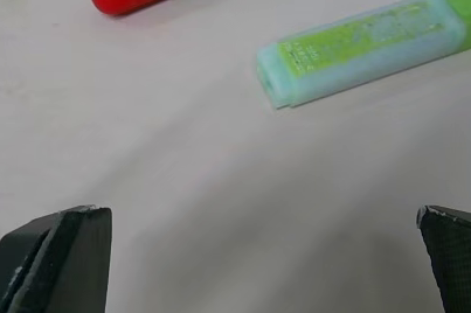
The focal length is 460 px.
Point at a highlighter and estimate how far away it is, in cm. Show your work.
Location: (331, 58)
Opposite edges: (385, 6), (406, 68)
Size in the image = √((406 − 385)² + (68 − 6)²) = 65 px
Real size ≈ 2.3 cm
Distance = focal length × real size ÷ size in the image = 460 × 2.3 ÷ 65 = 16.3 cm
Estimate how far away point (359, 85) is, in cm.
16.1
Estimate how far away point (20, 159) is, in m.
0.15
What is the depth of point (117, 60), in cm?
16.8
